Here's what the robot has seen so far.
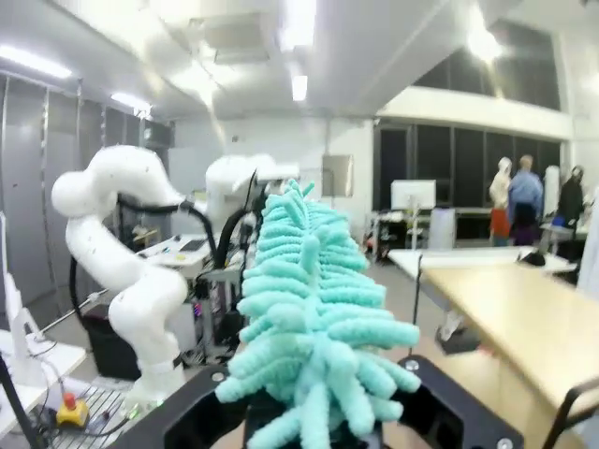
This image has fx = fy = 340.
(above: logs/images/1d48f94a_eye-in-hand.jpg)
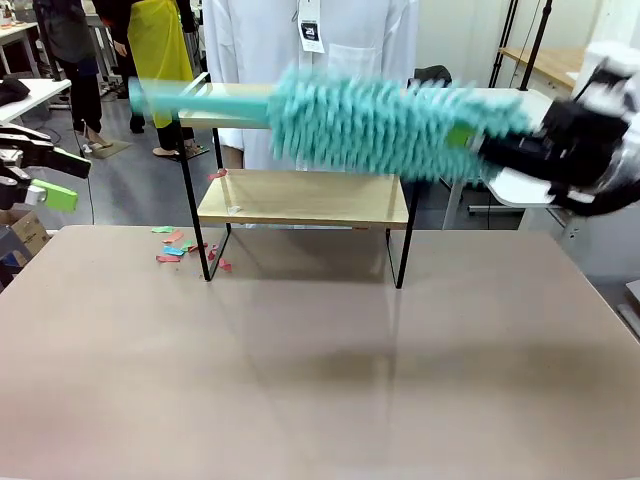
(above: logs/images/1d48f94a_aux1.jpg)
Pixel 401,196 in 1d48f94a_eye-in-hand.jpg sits 17.7 ft from the camera.
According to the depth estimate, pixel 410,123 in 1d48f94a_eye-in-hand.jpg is 20.0 ft from the camera.
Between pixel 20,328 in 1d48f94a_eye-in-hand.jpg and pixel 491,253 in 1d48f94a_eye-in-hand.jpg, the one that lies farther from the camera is pixel 491,253 in 1d48f94a_eye-in-hand.jpg.
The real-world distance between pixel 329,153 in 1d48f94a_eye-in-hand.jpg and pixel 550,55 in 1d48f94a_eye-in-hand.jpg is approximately 18.4 ft.
